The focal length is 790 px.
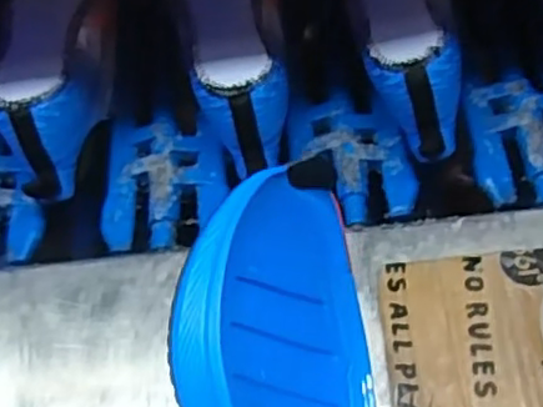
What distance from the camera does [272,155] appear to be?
0.571 meters

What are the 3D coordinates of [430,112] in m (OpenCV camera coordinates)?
(0.111, -0.063, 0.542)

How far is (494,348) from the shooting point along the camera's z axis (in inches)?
18.44

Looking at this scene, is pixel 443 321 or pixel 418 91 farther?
pixel 418 91

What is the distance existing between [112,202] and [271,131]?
142 mm

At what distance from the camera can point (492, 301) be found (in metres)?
0.486

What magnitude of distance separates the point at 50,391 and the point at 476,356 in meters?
0.264

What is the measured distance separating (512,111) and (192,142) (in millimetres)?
255

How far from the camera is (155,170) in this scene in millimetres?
615

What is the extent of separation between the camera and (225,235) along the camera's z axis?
0.296 metres

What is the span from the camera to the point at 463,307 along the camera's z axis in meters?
0.486

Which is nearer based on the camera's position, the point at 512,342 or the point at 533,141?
the point at 512,342

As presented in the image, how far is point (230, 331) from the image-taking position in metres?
0.291

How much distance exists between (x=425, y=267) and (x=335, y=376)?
187 millimetres

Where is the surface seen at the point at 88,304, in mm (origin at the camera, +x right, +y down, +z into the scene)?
(-121, 66, 532)

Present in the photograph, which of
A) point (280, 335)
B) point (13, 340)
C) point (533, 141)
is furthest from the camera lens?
point (533, 141)

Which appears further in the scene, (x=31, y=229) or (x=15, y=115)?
(x=31, y=229)

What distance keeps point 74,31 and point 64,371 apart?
0.861ft

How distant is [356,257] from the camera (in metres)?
0.520

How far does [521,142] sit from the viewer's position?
589mm

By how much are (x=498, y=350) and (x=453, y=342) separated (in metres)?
0.027

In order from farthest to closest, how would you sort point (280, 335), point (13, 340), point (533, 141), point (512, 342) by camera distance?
point (533, 141) → point (13, 340) → point (512, 342) → point (280, 335)

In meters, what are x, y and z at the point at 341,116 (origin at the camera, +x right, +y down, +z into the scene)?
(0.056, -0.069, 0.622)
